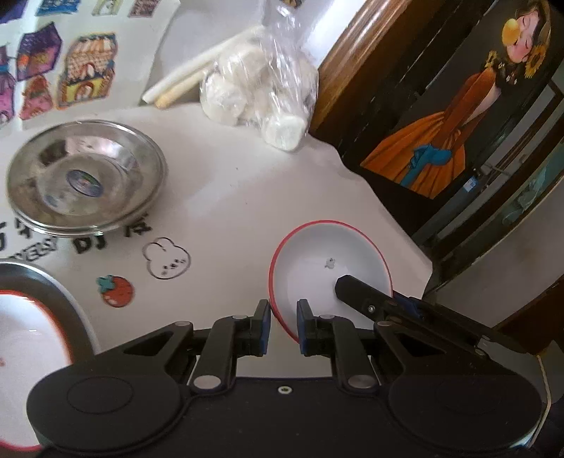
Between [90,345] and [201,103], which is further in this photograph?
[201,103]

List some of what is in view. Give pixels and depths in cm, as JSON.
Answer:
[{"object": "steel plates", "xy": [84, 176], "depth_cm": 19.9}, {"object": "red-rimmed bowl", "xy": [331, 271], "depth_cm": 19.0}, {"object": "tablecloth", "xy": [247, 183], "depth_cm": 33.7}]

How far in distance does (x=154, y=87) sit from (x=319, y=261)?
36.4 cm

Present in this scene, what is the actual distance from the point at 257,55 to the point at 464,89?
797mm

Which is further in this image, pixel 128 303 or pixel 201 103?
pixel 201 103

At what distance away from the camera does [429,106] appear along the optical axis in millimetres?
699

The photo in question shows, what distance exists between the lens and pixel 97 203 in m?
0.193

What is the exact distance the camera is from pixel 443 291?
1465 millimetres

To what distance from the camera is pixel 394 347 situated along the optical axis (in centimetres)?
7.5

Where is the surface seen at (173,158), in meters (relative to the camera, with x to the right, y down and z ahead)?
(-0.137, -0.104, 0.294)

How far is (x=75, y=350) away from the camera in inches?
3.59

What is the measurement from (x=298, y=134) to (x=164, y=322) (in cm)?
34.9

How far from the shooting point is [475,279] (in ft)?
4.140

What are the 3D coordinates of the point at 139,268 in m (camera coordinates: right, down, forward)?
(-0.119, 0.021, 0.193)

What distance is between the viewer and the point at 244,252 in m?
0.263

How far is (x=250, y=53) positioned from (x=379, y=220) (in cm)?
36.1

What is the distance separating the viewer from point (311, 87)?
15.51 inches

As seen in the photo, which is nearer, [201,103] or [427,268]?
[201,103]
